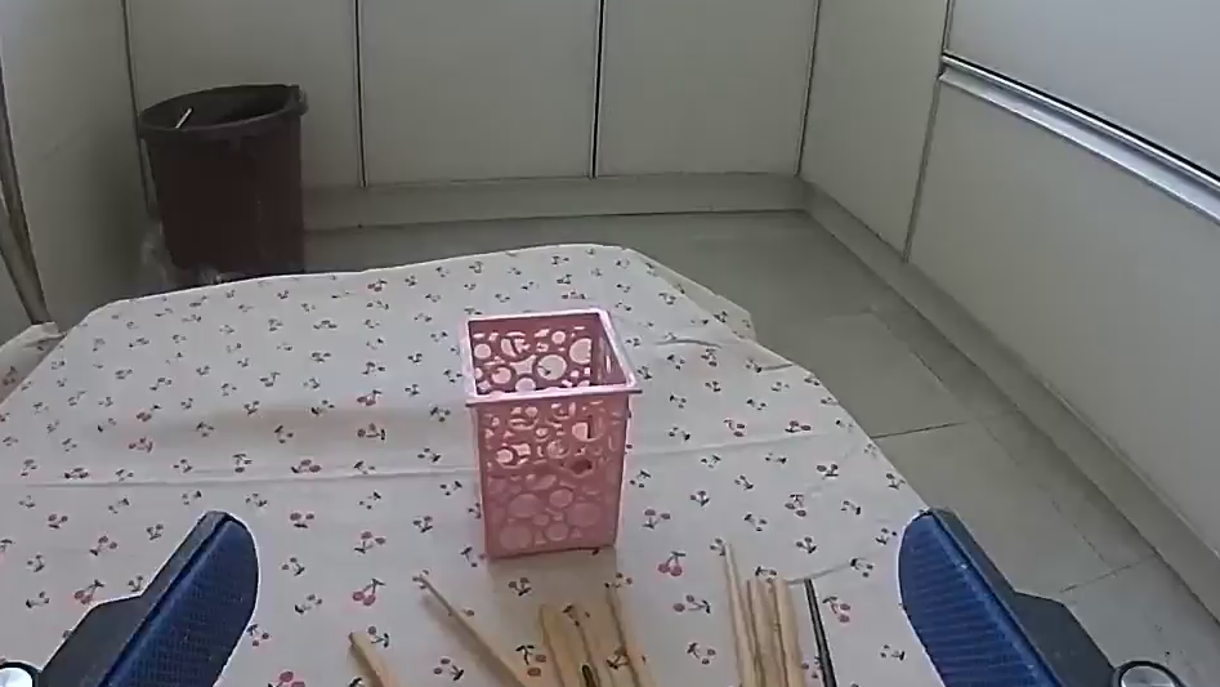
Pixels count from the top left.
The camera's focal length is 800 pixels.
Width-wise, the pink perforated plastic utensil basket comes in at 7cm.
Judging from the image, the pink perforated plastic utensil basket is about 12cm long.
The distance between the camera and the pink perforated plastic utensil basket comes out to 37cm.
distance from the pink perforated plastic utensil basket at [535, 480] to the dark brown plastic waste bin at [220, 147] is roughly 81cm
